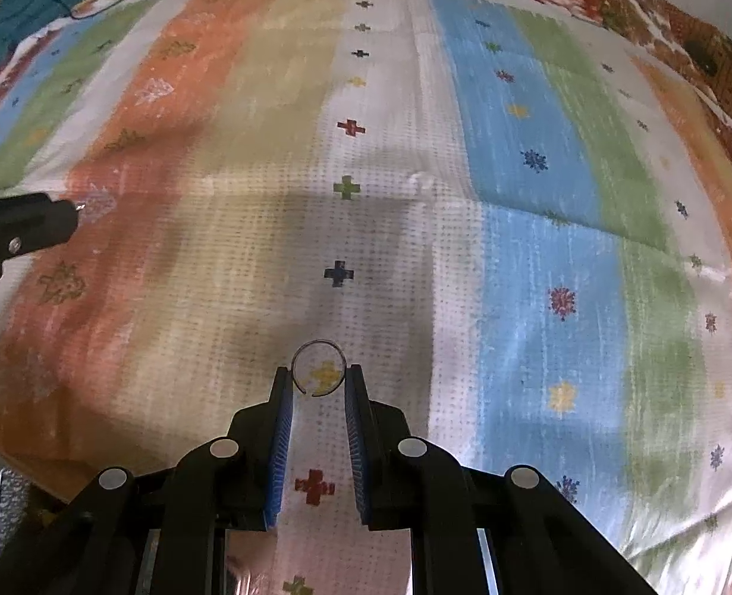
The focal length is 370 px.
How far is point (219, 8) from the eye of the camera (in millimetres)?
313

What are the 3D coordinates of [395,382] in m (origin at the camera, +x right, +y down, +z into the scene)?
(0.016, 0.043, 0.182)

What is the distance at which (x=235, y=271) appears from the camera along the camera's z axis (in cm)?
20.1

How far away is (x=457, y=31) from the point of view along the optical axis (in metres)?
0.315

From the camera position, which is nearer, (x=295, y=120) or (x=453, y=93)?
(x=295, y=120)

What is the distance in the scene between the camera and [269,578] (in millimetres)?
140

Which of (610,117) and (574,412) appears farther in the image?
(610,117)

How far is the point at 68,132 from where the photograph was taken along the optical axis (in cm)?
23.6

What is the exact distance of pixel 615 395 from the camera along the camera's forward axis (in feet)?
0.621

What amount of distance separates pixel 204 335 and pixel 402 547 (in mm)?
154

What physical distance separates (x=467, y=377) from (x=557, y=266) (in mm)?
96

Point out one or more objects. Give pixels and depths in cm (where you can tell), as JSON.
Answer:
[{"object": "thin silver hoop ring", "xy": [318, 371]}, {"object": "cloth", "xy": [385, 237], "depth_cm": 20.9}]

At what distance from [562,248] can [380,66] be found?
0.693 ft

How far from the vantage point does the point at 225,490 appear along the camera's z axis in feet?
0.217

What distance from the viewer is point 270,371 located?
0.601ft

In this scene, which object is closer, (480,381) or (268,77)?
(480,381)

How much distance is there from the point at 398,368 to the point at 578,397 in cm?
11.5

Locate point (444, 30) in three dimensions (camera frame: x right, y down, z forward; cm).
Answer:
(9.4, -28.7, 31.4)
